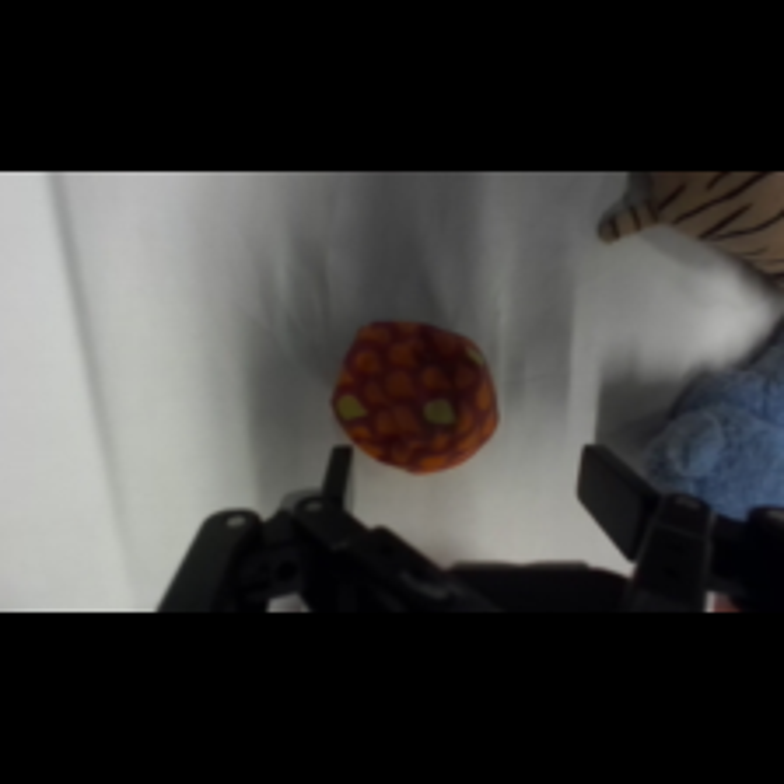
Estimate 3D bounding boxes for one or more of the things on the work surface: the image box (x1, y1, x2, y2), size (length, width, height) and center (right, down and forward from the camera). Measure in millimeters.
1. orange patterned ball: [332, 322, 500, 472]; [60, 56, 52]; [7, -1, 181] mm

